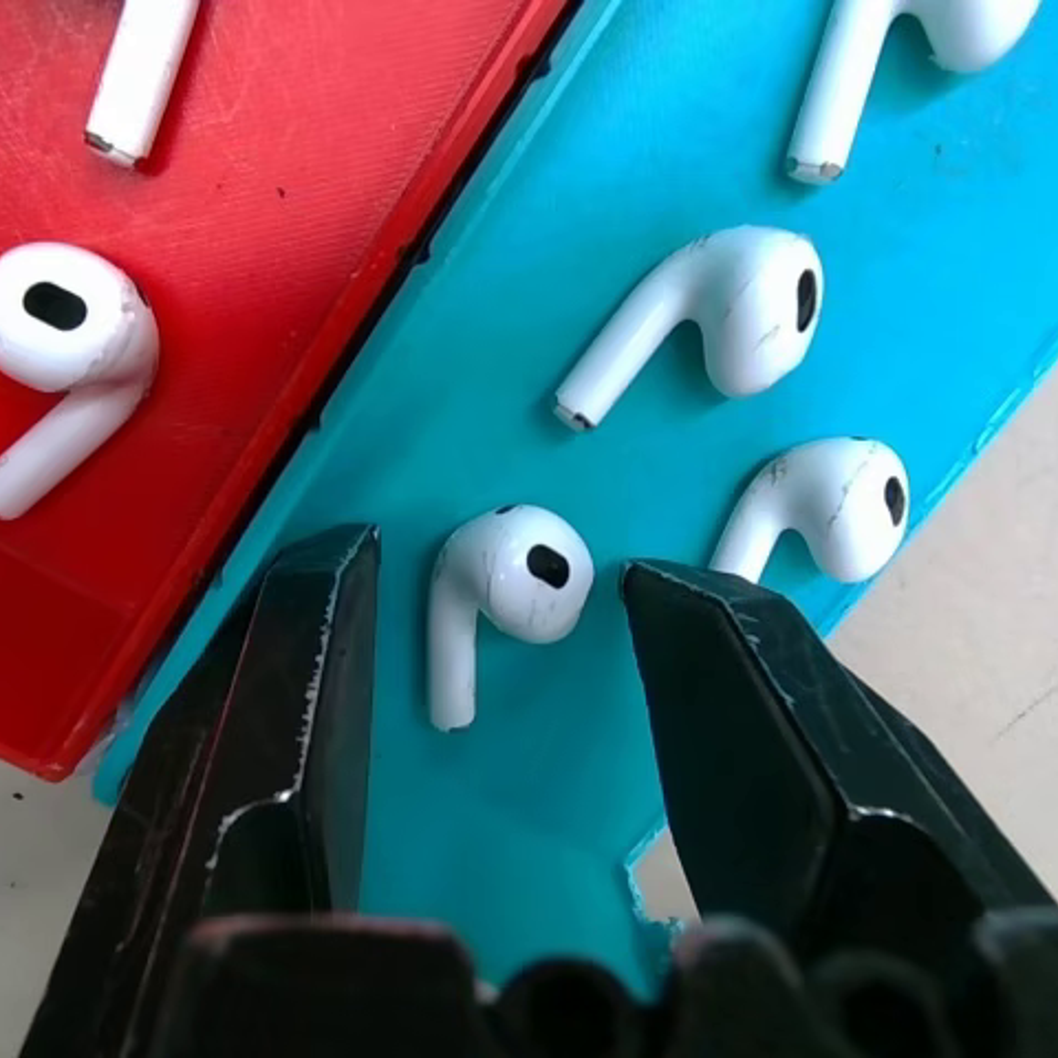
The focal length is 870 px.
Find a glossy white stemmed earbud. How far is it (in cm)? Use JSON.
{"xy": [62, 320], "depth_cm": 8.3}
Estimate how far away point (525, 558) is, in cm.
9.4
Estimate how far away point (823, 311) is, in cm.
10.1
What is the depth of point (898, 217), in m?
0.100
